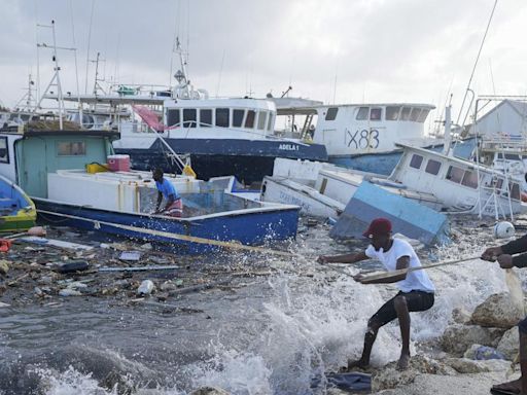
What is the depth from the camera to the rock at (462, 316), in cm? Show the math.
Opposite edges: (451, 315), (471, 315)
Real span across the line of sight ≈ 24.3 cm
Span in pixels = 471 - 451 = 20 px
Focal length ≈ 570 px
Distance from the camera = focal length * real span / span in pixels = 570 * 24.3 / 20 = 692.5 cm
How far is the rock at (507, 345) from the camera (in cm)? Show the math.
Opposite edges: (515, 326), (505, 359)
Real span across the line of sight ≈ 34.8 cm
Span in pixels = sqrt((515 - 505)^2 + (359 - 326)^2) = 34 px
Distance from the camera = focal length * real span / span in pixels = 570 * 34.8 / 34 = 583.4 cm
